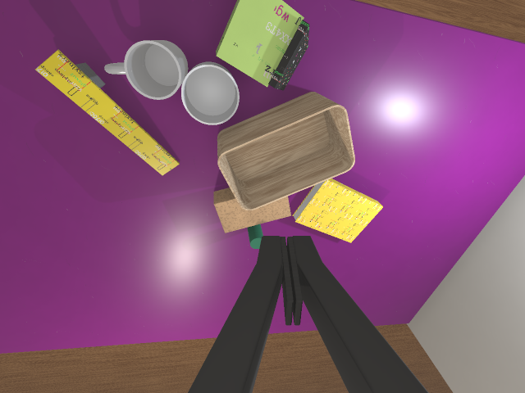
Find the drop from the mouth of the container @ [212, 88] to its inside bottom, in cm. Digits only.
4.8
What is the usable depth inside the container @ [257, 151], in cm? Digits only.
10.7
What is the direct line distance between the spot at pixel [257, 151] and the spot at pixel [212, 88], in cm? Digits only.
14.3
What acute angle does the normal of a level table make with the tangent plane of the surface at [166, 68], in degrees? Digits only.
90
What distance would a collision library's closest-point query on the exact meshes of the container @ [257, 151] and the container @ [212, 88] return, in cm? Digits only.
2.6
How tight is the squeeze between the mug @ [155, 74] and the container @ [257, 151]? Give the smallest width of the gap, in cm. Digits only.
10.2
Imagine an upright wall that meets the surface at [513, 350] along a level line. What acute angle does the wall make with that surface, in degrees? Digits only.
0
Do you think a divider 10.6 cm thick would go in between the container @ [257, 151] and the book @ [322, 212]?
No
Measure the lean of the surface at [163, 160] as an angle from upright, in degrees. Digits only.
79
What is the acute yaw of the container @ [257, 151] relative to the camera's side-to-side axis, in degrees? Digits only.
21
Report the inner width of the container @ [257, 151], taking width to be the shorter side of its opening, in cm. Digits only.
11.5
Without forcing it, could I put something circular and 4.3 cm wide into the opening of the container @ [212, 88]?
Yes
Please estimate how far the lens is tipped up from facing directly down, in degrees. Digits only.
34
